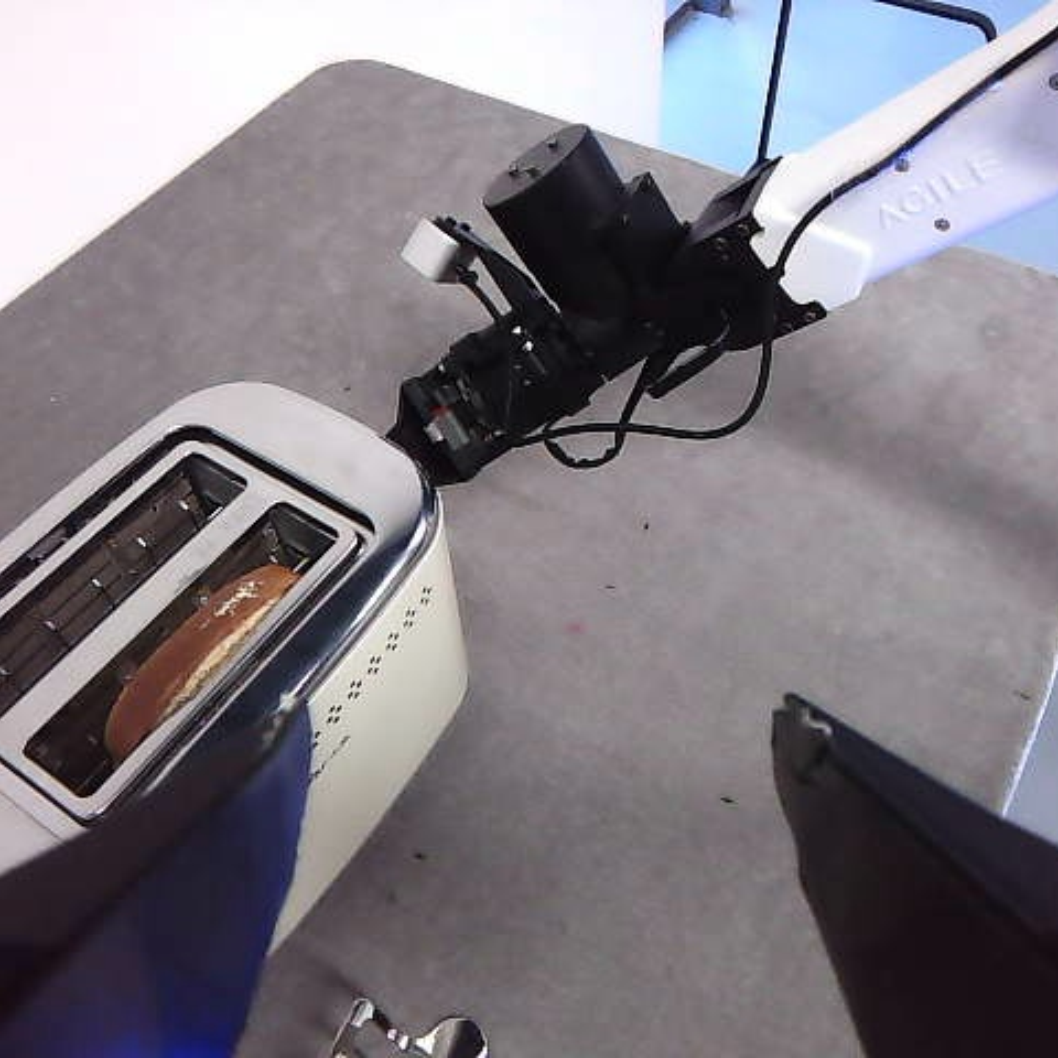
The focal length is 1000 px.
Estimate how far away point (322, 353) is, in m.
0.75
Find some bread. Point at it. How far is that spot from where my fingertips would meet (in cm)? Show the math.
Where the fingertips would meet: at (542, 732), depth ≈ 13.3 cm
Bread: at (206, 640), depth ≈ 40.1 cm
Forward = object depth - fingertip depth = 40.1 - 13.3 = 26.8 cm
Right of the fingertips ≈ -13.5 cm
Down from the fingertips ≈ 1.7 cm
Distance = sqrt(forward^2 + right^2 + down^2) = sqrt(26.8^2 + (-13.5)^2 + 1.7^2) = 30.1 cm
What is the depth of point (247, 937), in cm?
10.8
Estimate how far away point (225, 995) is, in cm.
10.3
